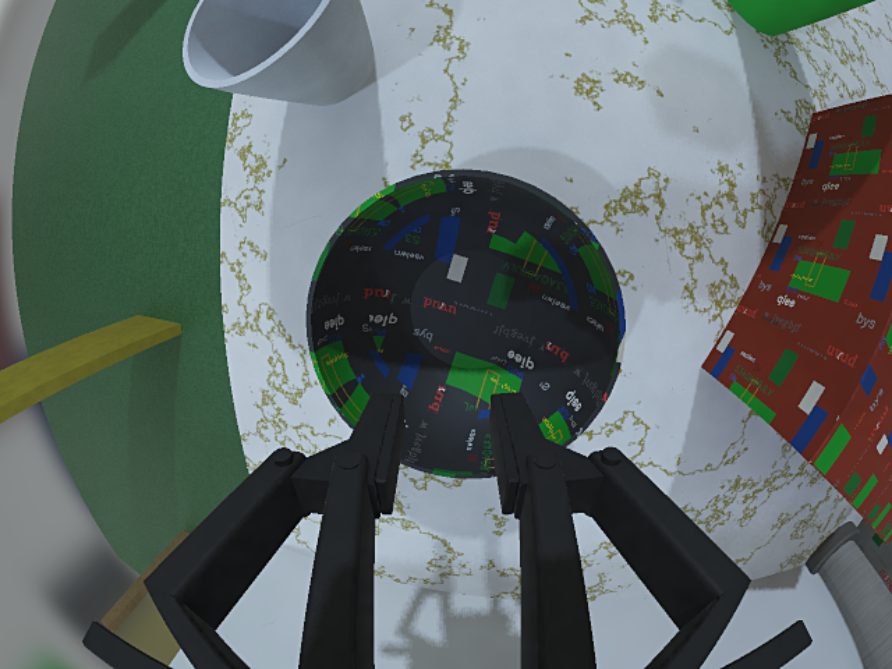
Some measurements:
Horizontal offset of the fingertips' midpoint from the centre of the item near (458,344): 1.1 cm
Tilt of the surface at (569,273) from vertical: 34 deg
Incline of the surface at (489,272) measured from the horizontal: 0 deg
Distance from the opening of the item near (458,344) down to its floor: 4.9 cm
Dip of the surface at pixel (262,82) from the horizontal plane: 84 deg
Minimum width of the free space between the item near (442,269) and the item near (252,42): 5.8 cm
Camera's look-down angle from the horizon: 71 deg
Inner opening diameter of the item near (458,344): 11.0 cm
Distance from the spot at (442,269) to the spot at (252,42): 15.1 cm
